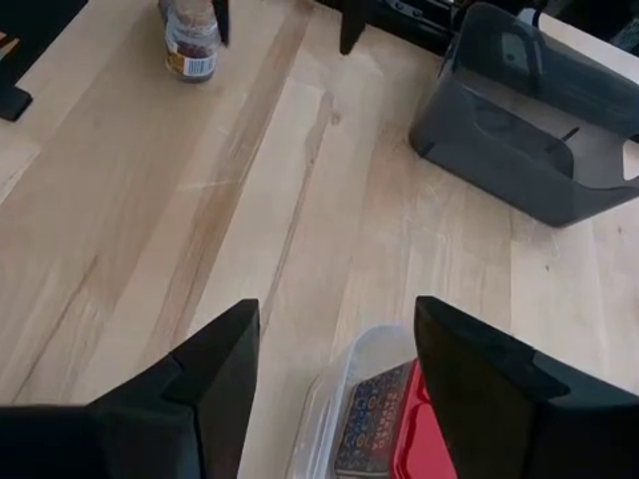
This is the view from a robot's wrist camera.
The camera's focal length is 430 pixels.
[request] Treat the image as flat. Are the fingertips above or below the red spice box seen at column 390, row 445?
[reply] above
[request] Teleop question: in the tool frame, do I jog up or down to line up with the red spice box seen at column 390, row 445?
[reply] down
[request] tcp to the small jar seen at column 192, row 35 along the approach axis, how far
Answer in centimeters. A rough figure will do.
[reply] 26 cm
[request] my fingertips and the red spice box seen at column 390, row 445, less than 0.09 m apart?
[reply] no
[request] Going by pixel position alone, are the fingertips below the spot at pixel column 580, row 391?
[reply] no
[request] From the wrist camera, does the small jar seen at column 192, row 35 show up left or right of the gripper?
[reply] left
